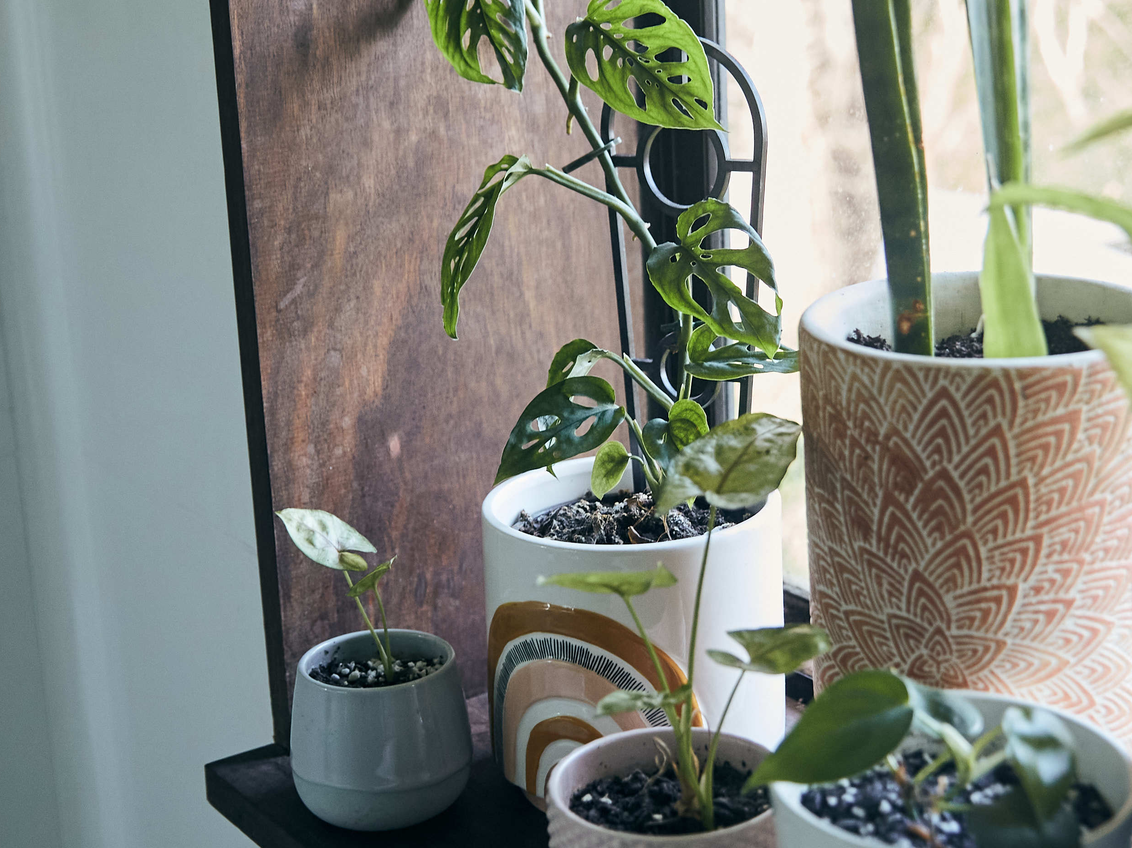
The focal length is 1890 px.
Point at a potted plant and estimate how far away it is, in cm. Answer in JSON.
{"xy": [622, 86], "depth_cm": 79.7}
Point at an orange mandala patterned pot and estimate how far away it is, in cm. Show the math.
Position in the image: (983, 501)
Endpoints: (870, 285), (1123, 744)
Size in pixels = √((1123 - 870)² + (744 - 285)²) = 524 px
Actual size ≈ 18.2 cm
Depth = focal length × actual size / size in pixels = 1890 × 18.2 / 524 = 65.6 cm
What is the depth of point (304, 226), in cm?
86.8
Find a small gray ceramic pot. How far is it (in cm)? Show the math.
Position in the image: (381, 736)
Endpoints: (348, 826), (417, 633)
Size in pixels = √((417 - 348)² + (826 - 633)²) = 205 px
Actual size ≈ 8.8 cm
Depth = focal length × actual size / size in pixels = 1890 × 8.8 / 205 = 81.1 cm
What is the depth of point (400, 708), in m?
0.802
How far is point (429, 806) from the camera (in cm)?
82.0
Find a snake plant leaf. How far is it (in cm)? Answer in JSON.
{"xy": [883, 16], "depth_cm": 63.4}
